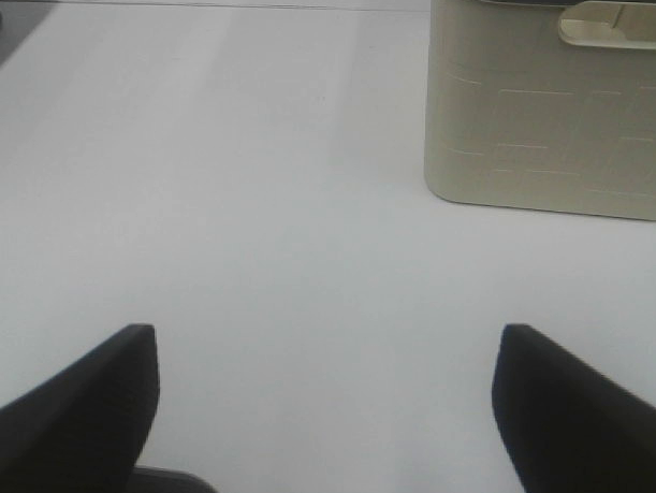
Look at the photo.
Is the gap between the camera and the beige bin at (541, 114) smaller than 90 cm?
yes
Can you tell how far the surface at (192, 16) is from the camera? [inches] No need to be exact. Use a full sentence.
The distance from the camera to the surface at (192, 16) is 26 in.
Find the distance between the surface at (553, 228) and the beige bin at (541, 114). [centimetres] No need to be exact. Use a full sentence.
From the surface at (553, 228) to the beige bin at (541, 114) it is 12 cm.
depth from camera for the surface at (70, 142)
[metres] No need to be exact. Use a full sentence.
The surface at (70, 142) appears at a camera distance of 0.53 m.
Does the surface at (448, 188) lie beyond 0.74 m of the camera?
no
